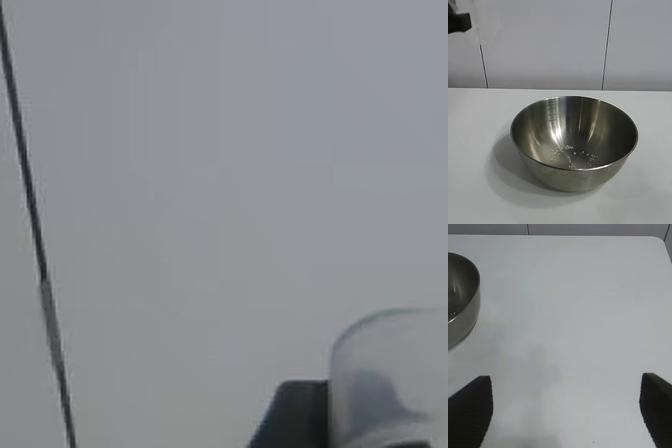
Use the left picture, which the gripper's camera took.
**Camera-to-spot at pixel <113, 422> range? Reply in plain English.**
The spot at pixel <113, 422> lies at roughly 0.459 metres from the camera.

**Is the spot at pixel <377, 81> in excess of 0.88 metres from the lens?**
Nope.

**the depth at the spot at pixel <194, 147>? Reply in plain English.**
The range from the camera to the spot at pixel <194, 147> is 0.431 metres.

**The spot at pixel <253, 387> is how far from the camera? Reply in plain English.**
The z-distance from the camera to the spot at pixel <253, 387> is 0.463 metres.

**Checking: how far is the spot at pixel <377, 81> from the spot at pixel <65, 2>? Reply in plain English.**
Straight-line distance, the spot at pixel <377, 81> to the spot at pixel <65, 2>: 0.140 metres.

